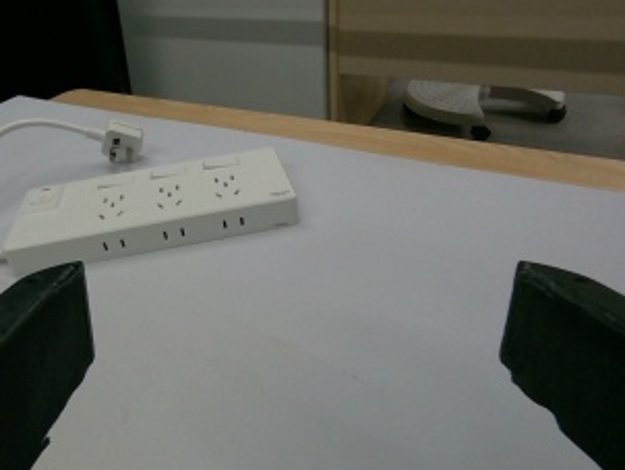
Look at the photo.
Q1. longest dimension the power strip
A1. ~21.0 cm

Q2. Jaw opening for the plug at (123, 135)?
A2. ~3.2 cm

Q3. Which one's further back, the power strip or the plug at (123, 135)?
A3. The plug

